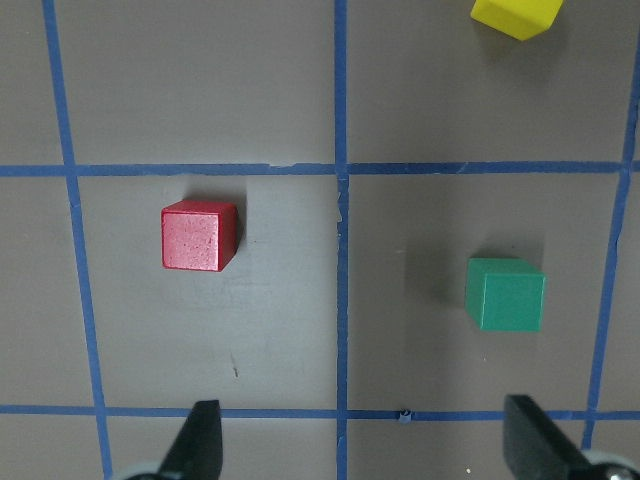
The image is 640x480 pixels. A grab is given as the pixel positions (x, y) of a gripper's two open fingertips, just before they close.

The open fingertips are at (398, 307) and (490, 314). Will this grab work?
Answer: No

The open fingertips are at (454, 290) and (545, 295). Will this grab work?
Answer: Yes

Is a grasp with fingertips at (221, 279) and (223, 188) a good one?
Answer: Yes

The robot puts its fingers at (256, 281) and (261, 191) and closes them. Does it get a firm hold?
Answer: No

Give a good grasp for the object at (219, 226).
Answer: [[155, 210], [247, 256]]

